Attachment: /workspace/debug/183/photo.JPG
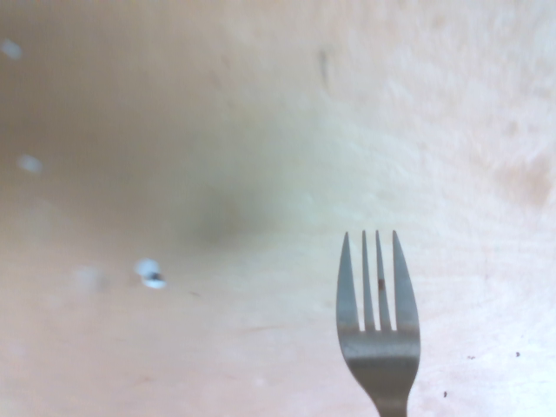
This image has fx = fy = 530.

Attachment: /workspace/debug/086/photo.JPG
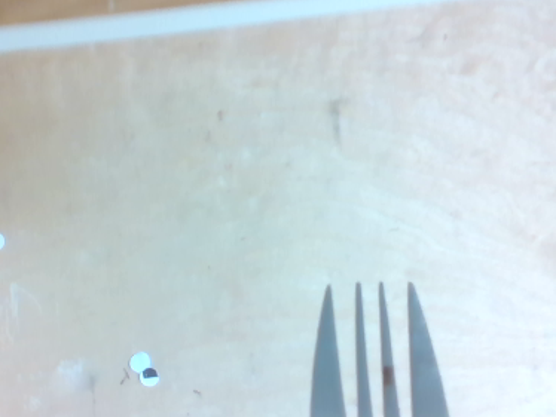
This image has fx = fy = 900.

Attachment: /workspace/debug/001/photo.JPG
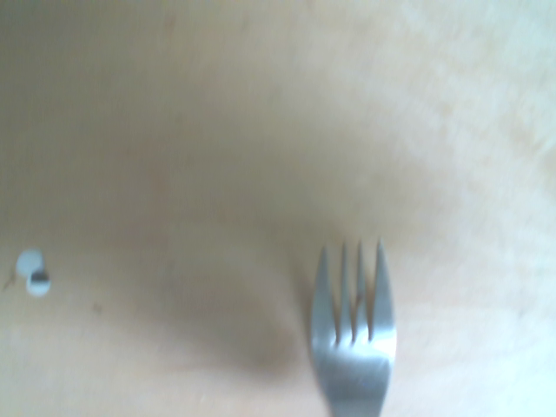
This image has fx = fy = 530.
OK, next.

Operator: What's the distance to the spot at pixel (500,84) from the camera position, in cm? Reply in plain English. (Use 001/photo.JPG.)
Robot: Estimated at 18.1 centimeters.
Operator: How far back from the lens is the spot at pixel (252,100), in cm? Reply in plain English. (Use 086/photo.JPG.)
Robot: The depth is 40.1 centimeters.
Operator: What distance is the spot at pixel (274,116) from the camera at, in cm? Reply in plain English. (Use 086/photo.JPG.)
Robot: Around 40.0 centimeters.
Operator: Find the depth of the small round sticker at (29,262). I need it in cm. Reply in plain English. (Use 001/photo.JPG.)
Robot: Looks like 18.4 centimeters.
